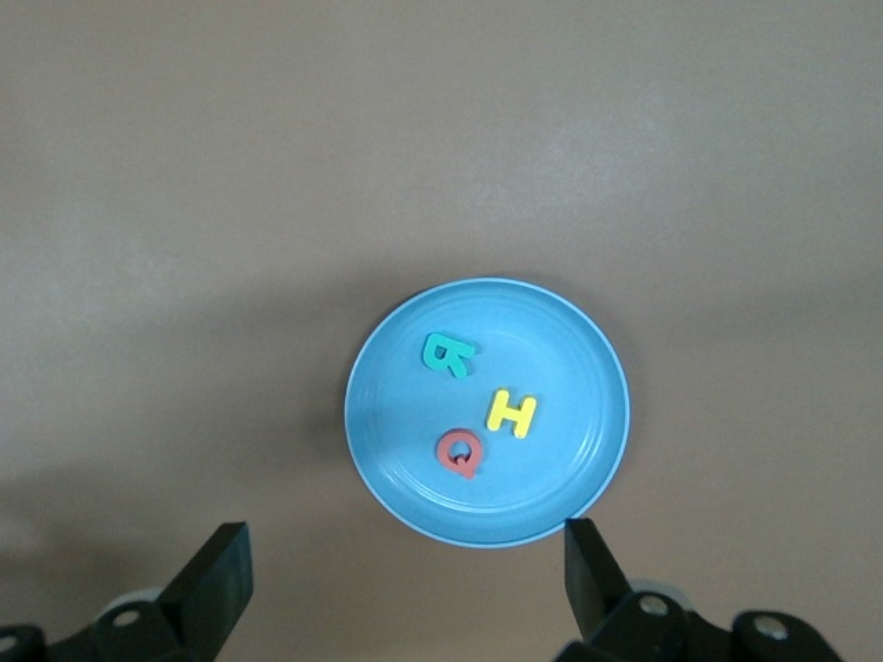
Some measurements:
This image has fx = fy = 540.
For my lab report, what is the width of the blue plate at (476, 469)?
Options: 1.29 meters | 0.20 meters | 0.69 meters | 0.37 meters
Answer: 0.20 meters
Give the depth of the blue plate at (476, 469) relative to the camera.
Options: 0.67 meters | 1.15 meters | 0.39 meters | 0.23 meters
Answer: 0.39 meters
